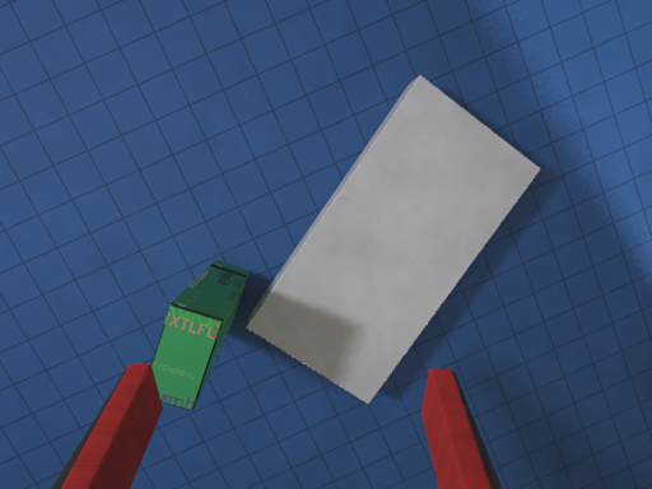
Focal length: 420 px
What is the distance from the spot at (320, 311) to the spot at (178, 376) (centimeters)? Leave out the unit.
10
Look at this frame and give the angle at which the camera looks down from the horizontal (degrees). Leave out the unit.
81
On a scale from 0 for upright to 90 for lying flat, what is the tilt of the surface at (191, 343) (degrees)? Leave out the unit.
90
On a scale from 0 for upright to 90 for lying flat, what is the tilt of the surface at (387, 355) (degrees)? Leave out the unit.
90
